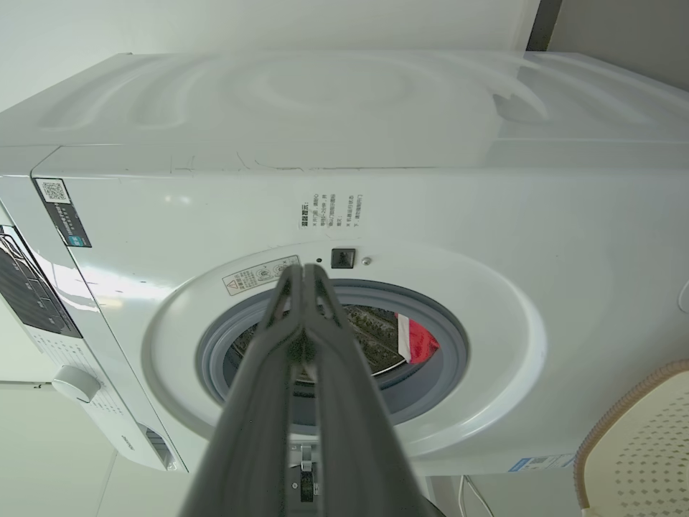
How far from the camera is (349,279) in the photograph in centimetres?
36.4

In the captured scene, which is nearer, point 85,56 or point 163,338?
point 163,338

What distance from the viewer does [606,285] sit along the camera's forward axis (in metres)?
0.372

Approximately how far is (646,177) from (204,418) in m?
0.584

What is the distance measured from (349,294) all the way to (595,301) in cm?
24.7

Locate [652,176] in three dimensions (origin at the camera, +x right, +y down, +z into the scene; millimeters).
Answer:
(238, -64, 297)

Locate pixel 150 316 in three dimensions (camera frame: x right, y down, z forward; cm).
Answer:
(-19.8, 5.9, 34.2)

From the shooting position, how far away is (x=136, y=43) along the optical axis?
2.164 ft

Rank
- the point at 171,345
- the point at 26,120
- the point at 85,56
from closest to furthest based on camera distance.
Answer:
1. the point at 26,120
2. the point at 171,345
3. the point at 85,56

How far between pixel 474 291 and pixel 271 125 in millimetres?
264

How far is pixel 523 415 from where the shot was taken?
53.6 cm

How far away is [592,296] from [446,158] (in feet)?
0.735

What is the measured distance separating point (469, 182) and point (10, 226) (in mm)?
378

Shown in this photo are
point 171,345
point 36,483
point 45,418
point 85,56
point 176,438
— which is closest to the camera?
point 171,345

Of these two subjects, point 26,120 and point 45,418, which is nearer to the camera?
point 26,120

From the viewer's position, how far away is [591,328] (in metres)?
0.415

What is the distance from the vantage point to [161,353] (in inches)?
15.95

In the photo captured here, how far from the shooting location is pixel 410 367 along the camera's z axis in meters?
0.607

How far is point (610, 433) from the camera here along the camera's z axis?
478 mm

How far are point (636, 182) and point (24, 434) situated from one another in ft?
5.768

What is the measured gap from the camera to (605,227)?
32.4cm

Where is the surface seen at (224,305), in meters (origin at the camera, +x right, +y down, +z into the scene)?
(-0.128, 0.050, 0.368)

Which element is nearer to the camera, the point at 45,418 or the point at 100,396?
the point at 100,396
